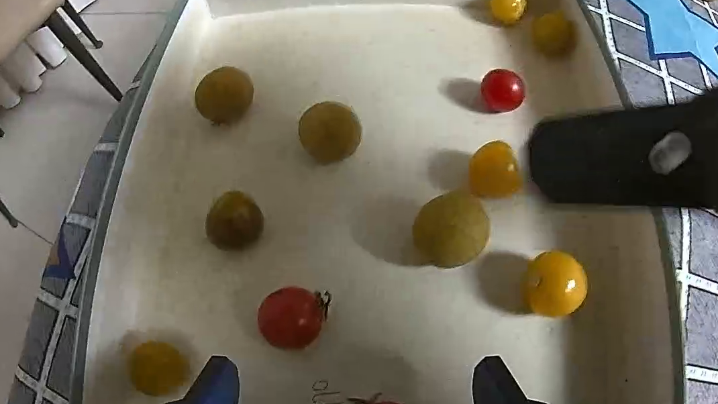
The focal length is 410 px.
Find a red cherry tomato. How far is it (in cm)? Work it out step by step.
Pixel: (292, 315)
Opposite edges: (258, 311), (322, 324)
Size in the image = √((322 - 258)² + (324 - 311)²) = 65 px
Actual size ≈ 2.2 cm
Distance = focal length × actual size / size in the image = 410 × 2.2 / 65 = 13.9 cm
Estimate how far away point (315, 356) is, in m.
0.144
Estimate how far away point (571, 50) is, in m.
0.175
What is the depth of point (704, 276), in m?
0.145
